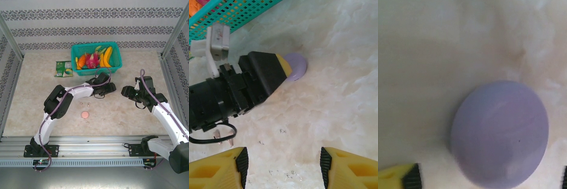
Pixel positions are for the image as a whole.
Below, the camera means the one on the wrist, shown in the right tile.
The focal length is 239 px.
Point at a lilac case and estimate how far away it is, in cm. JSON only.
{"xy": [499, 132], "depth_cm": 9.6}
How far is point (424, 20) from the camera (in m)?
0.094
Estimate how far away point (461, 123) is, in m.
0.095
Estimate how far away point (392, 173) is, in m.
0.081
